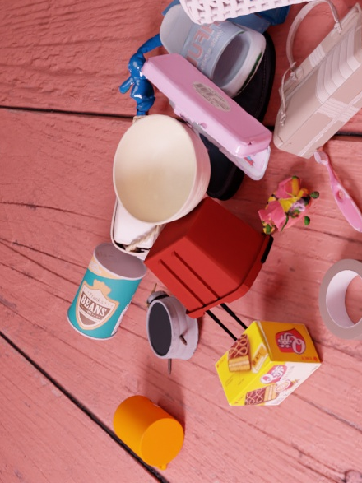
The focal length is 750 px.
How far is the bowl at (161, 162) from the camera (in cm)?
104.4
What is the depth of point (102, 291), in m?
1.300
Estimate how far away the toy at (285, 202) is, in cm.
100.2
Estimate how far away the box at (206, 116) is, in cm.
103.8
